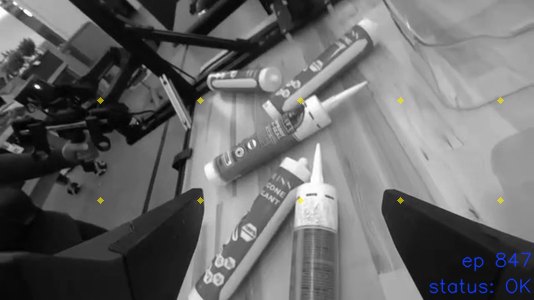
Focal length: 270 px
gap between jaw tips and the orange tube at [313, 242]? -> 7.1 inches
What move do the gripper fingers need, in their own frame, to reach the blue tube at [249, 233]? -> left by 1.3 inches; down by 6.0 inches; forward by 7.0 inches
